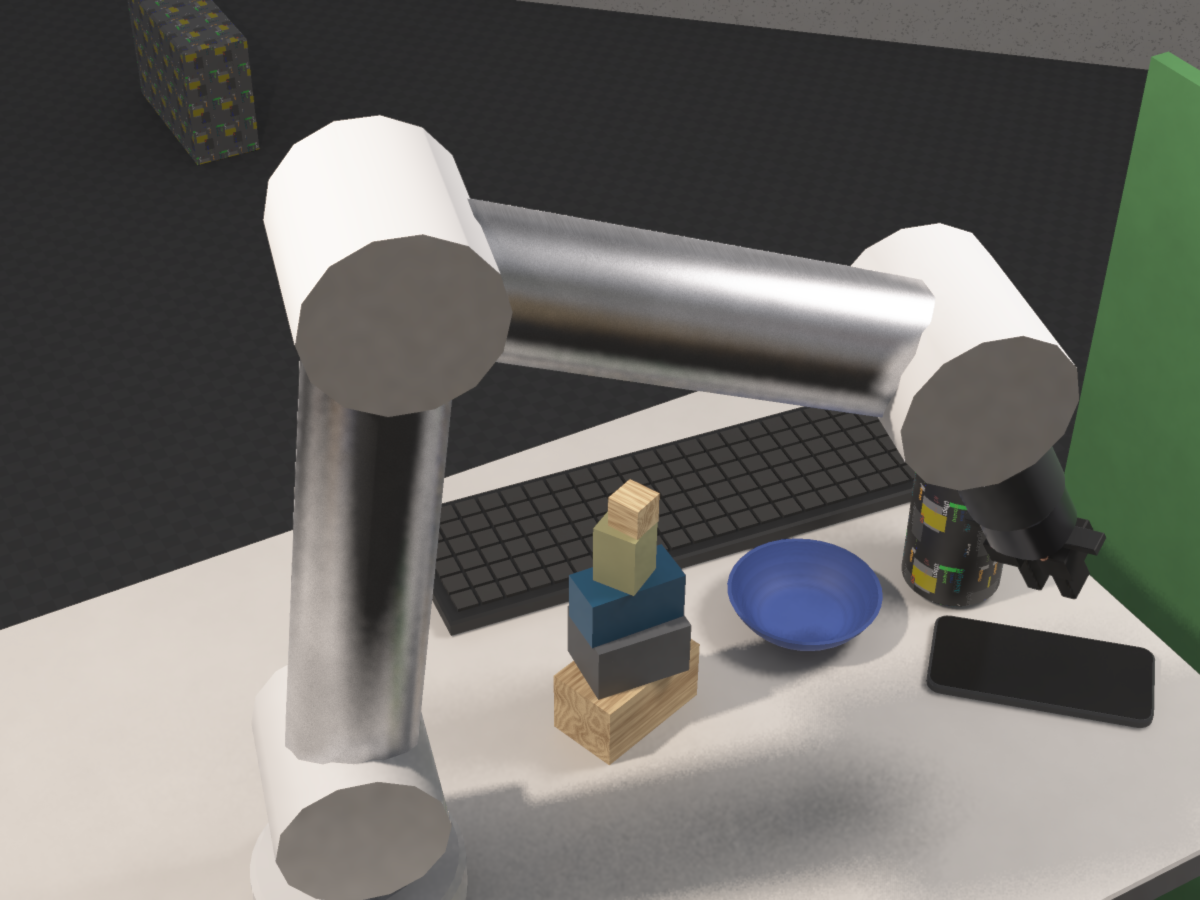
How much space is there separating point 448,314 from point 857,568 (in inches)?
23.91

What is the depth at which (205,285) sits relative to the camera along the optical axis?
326.8 cm

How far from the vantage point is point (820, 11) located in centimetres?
396.8

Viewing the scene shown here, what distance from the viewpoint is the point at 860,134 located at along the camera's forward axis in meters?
3.679

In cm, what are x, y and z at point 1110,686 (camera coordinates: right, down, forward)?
(35.9, 16.6, 136.3)

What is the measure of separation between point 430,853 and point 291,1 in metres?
3.227

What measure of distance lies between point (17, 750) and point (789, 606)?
0.554 metres

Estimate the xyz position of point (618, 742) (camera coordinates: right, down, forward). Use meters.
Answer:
(0.012, 0.197, 1.308)

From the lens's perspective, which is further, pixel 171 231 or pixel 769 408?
pixel 171 231

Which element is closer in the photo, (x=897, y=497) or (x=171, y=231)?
(x=897, y=497)

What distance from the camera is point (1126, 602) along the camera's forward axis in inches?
77.93

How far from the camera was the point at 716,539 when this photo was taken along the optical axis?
147.1 centimetres

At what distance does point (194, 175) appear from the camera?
11.622ft

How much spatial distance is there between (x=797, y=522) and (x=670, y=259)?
0.554 meters

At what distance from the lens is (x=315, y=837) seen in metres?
1.103

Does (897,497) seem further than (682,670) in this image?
Yes

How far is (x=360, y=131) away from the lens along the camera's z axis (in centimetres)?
94.3
